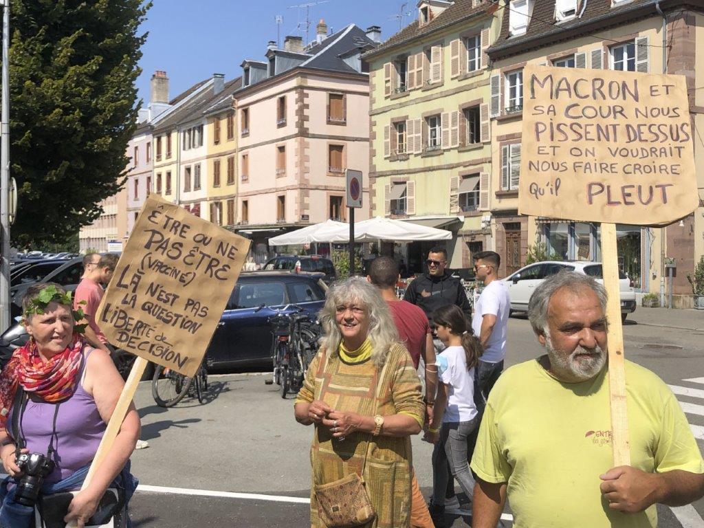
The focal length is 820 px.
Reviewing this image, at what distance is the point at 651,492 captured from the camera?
2521 mm

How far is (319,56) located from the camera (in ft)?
154

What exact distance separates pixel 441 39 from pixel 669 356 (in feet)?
79.0

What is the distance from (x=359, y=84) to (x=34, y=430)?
4551cm

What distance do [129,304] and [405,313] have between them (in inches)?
83.3

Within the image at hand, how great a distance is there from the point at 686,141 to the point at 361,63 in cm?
4656

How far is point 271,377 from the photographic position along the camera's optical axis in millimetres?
11828

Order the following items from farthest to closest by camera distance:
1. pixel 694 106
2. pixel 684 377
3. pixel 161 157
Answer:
1. pixel 161 157
2. pixel 694 106
3. pixel 684 377

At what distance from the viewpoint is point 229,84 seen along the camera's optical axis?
61.3 metres

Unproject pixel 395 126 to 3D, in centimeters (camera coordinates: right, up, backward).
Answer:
(209, 656, -3941)

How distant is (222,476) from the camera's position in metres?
6.95

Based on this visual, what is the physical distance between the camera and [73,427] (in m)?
3.56

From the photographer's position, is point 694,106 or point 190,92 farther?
point 190,92

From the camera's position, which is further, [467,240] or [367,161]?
[367,161]

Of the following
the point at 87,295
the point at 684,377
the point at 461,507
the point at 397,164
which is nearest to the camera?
the point at 461,507

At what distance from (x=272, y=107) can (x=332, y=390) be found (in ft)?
151

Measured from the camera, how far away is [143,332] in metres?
3.82

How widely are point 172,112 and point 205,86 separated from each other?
3.34 m

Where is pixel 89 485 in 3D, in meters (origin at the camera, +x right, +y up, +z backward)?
(-1.11, -0.93, -3.47)

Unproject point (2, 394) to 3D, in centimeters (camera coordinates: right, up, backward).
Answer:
(-158, -59, -371)

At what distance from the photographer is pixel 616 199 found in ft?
10.4

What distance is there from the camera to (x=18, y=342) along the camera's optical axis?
9375mm

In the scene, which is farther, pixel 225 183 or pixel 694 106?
pixel 225 183
